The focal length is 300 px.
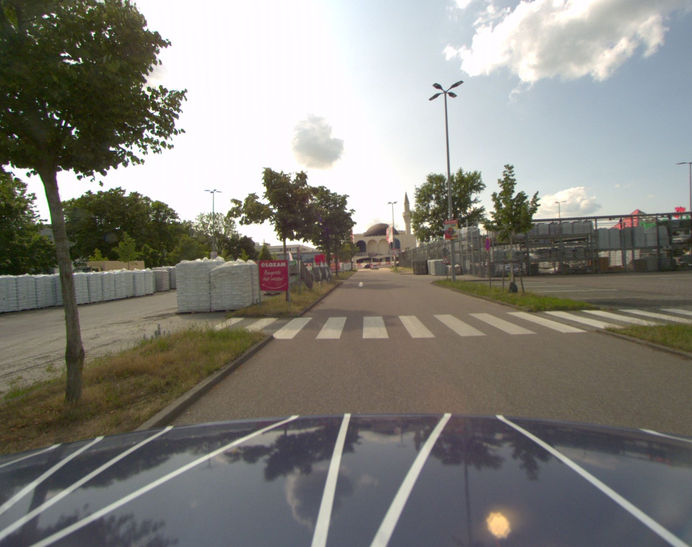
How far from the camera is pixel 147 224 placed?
69413 millimetres

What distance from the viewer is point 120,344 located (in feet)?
22.8

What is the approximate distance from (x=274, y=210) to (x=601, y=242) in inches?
1069

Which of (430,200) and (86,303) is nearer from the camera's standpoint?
(86,303)

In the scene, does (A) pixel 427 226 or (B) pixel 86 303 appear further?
(A) pixel 427 226

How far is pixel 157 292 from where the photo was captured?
82.2ft

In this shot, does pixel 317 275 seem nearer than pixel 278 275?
No

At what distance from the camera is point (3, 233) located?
158 ft

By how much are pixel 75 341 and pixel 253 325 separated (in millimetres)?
4542

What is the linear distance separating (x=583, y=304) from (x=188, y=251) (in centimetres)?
3553

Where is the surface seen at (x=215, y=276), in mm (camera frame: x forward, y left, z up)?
(10215, 4467, -93)

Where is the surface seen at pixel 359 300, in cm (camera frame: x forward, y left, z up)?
(1336, -61, -122)

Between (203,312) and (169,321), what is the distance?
41.5 inches

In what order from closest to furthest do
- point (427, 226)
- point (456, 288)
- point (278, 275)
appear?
point (278, 275)
point (456, 288)
point (427, 226)

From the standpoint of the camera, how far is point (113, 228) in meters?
64.7

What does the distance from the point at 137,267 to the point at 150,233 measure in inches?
1263

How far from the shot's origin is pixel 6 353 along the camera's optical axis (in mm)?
7214

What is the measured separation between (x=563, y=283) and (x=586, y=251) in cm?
944

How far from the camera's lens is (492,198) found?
38.2 ft

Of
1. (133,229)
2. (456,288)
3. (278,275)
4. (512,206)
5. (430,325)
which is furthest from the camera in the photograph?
(133,229)

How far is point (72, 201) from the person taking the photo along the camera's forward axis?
72595 mm

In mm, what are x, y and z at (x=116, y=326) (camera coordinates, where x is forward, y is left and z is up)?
(9909, 7601, -1747)

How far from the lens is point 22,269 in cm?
5463
